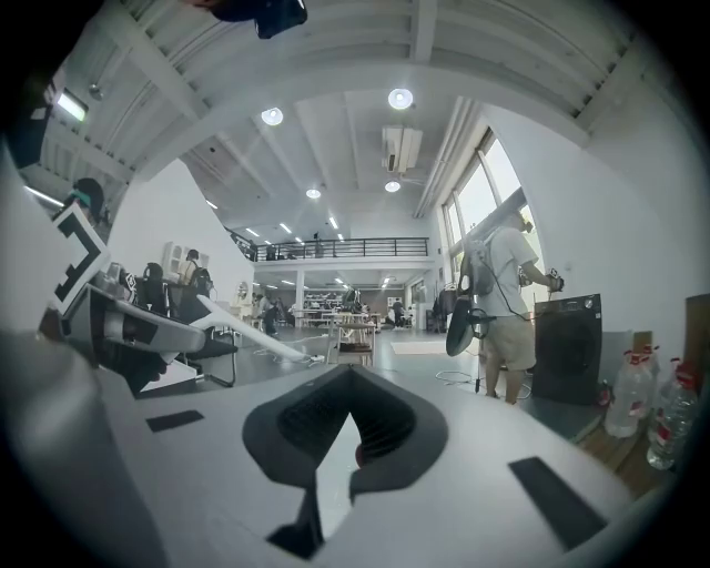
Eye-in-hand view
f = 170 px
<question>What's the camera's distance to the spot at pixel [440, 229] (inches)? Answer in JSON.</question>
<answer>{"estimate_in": 189.8}</answer>
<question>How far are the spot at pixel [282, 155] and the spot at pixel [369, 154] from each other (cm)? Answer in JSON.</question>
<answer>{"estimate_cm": 284.4}</answer>
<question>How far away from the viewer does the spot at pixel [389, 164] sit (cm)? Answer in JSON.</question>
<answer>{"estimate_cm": 383.6}</answer>
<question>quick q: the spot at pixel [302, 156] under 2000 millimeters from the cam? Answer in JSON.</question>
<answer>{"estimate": false}</answer>
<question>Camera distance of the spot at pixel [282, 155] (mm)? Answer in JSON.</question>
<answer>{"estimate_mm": 4480}</answer>
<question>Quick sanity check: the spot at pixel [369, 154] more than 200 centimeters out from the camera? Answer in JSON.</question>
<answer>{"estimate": true}</answer>
